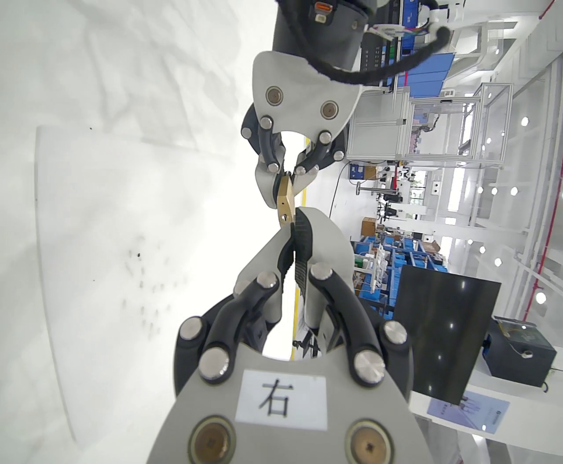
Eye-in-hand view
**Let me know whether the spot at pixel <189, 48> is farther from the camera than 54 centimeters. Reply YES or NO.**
NO.

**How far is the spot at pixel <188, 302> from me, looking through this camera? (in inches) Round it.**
11 inches or so.

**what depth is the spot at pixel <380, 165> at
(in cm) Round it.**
It's 342 centimeters away.

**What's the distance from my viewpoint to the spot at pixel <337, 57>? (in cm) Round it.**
Somewhere near 12 centimeters.

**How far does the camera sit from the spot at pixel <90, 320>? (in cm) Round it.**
Its depth is about 18 centimeters.

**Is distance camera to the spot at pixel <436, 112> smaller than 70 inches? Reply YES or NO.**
NO.

